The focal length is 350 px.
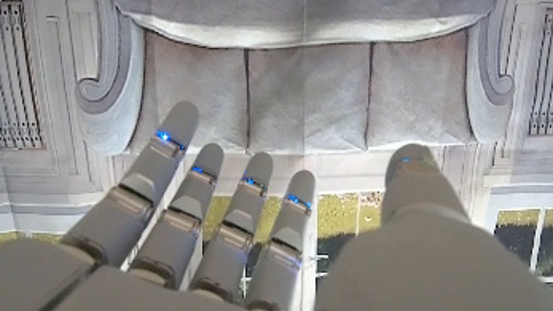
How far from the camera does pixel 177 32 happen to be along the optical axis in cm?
55.4

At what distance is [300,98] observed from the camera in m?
0.564

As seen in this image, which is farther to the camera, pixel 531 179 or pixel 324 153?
pixel 531 179

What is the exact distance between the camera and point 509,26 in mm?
614

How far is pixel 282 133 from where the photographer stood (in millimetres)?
565

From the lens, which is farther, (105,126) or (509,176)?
(509,176)

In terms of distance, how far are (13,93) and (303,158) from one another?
1.384 feet

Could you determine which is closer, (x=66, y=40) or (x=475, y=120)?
(x=66, y=40)

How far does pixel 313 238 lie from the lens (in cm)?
57.5

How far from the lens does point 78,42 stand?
507 millimetres

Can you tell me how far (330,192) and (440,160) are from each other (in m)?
0.203

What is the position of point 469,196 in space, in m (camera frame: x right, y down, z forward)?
(0.341, 0.071, 0.635)

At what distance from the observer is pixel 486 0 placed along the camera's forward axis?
0.596 metres

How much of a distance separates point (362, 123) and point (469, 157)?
21.1 cm

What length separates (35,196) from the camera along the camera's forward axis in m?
0.522

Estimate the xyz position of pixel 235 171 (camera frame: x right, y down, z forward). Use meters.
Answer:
(-0.069, 0.026, 0.577)

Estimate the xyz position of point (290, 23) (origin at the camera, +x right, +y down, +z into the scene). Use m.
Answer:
(0.020, -0.180, 0.568)

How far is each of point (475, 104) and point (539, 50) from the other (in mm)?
131

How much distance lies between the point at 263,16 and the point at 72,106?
304mm

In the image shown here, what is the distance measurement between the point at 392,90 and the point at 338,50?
0.103 metres

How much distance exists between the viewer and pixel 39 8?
0.496 m
